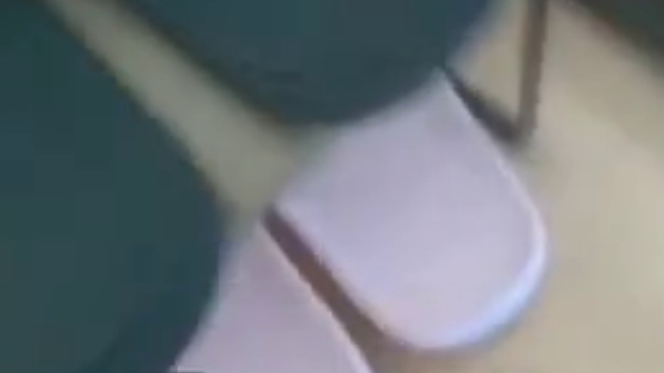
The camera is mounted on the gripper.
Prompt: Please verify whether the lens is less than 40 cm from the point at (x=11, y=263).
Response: yes

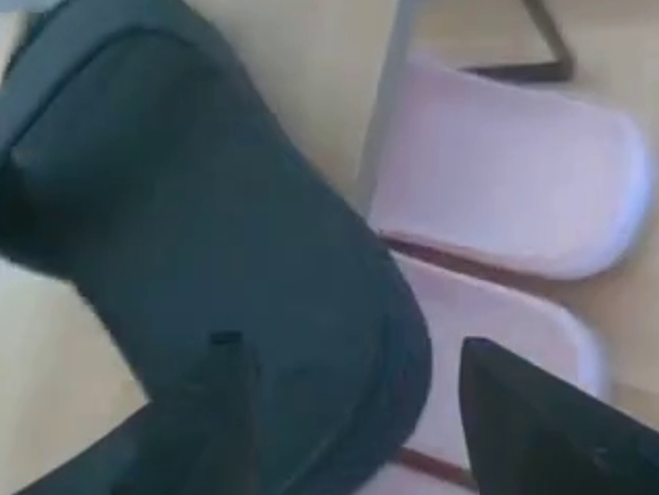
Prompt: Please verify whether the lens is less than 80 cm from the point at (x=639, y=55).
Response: yes

